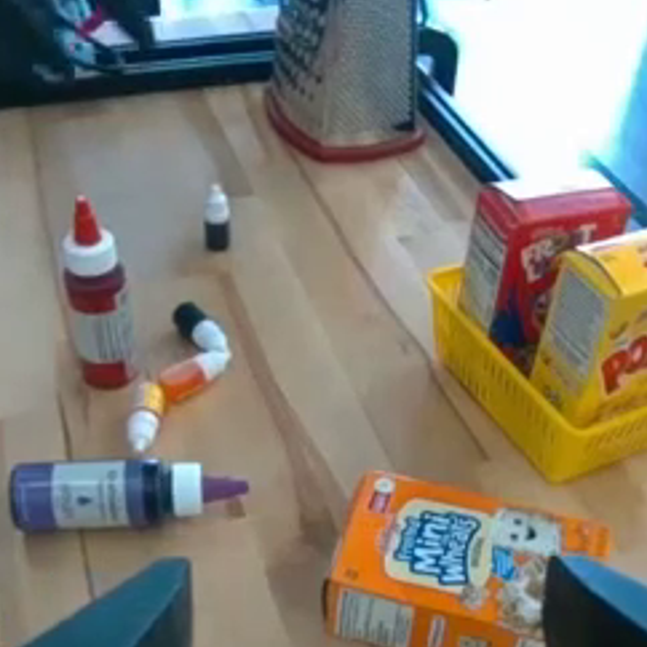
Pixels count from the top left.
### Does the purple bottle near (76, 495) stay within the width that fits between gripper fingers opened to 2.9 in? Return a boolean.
true

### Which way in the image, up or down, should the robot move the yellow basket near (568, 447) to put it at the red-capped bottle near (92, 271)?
up

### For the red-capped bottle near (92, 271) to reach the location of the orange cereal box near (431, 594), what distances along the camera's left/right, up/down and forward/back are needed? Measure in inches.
6.8 in right, 6.3 in down, 3.5 in back

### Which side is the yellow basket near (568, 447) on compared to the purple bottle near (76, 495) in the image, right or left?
right

